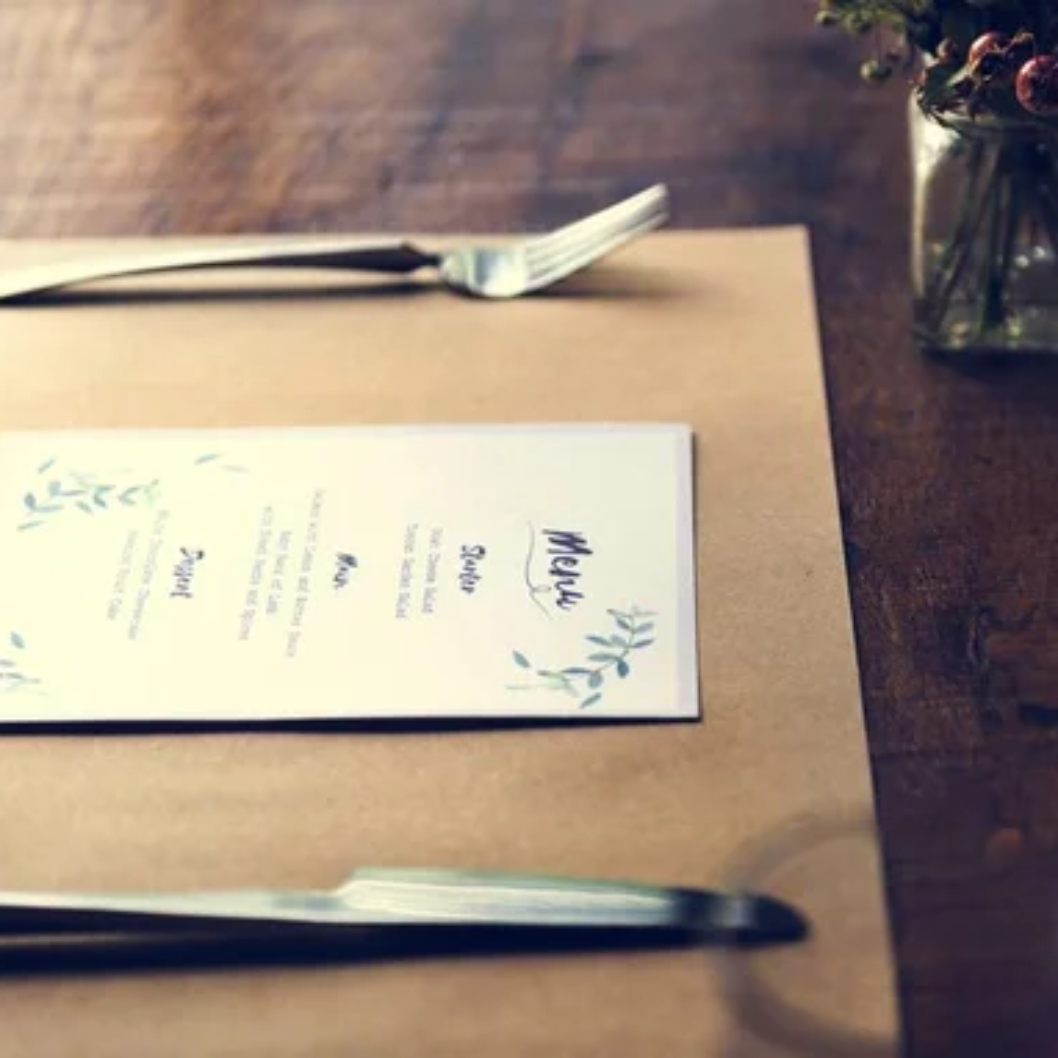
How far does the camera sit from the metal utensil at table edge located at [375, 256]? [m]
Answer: 0.98 m from the camera.
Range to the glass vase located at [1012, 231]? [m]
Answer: The depth is 0.92 m.
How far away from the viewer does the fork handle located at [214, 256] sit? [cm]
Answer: Around 99 cm.
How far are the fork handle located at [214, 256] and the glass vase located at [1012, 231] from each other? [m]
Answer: Just about 0.24 m.
